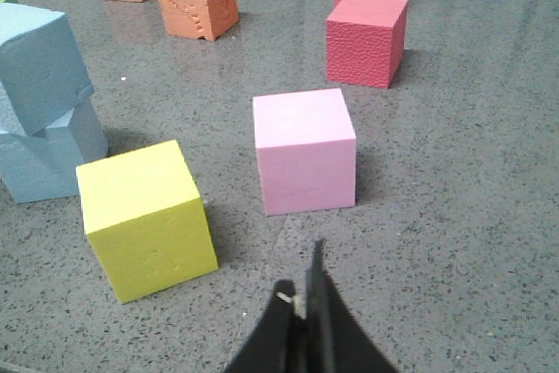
Would a 10 cm slot accommodate the yellow cube seen at (x=143, y=210) widthwise? Return a boolean.
Answer: True
